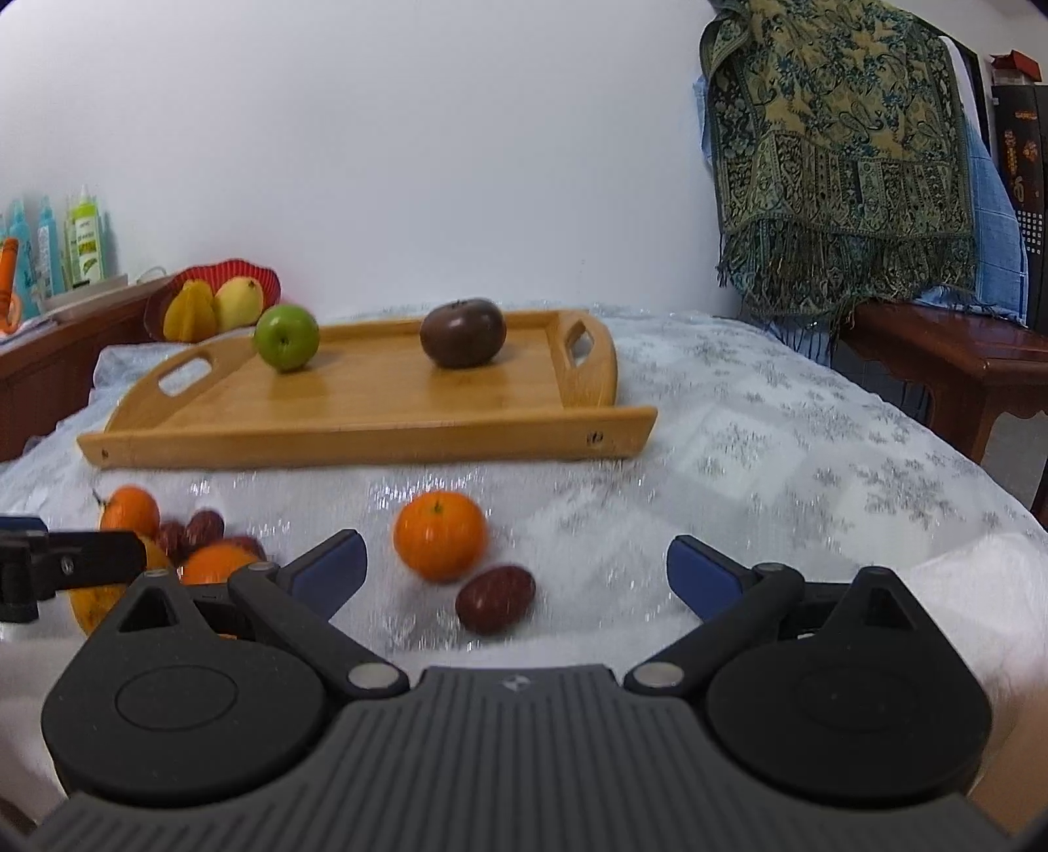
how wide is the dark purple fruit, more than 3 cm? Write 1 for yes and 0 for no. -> 1
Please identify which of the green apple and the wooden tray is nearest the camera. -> The wooden tray is the nearer one.
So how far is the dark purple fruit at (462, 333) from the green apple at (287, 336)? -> It's about 15.3 cm.
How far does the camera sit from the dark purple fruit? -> About 35.7 cm from the camera.
